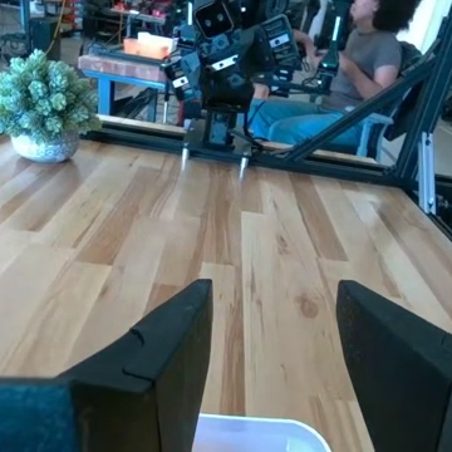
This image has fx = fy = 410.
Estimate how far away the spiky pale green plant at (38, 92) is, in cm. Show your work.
Physical span ≈ 12.0 cm
Edges: (29, 56), (50, 140)
Apparent span = √((50 - 29)² + (140 - 56)²) = 87 px
Distance from the camera = focal length × physical span / apparent span = 410 × 12.0 / 87 = 56.6 cm
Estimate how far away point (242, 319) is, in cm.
37.4
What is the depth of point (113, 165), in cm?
65.1
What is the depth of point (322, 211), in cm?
62.7
